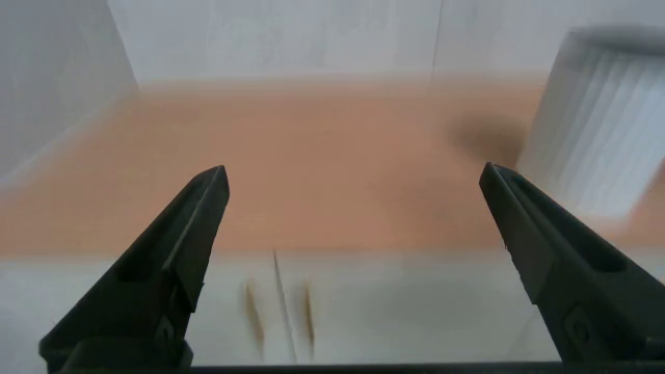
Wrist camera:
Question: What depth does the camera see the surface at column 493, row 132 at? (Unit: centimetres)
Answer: 64.5 cm

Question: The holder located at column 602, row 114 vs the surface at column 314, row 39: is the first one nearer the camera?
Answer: Yes

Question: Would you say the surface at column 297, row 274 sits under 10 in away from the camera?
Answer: No

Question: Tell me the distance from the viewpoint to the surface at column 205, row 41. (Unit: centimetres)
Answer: 84.5 cm

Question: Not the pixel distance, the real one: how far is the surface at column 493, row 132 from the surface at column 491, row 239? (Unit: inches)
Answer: 12.0 in

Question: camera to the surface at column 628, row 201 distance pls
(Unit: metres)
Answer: 0.423 m

